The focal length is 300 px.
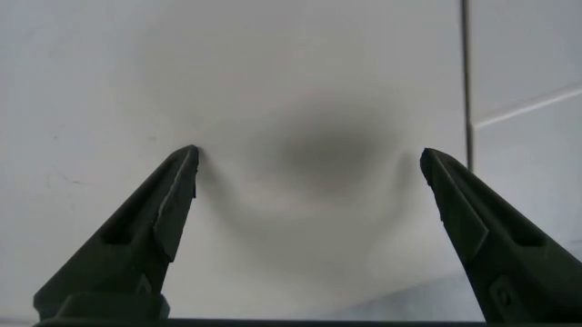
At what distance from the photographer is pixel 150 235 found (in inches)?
3.49

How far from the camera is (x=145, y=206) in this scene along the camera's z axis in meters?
0.098

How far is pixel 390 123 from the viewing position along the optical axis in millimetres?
144

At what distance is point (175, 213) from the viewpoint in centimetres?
10.6

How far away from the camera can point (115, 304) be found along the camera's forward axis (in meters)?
0.062

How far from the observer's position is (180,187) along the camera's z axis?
113 millimetres

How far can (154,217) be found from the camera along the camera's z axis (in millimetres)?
93

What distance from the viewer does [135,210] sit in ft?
0.313
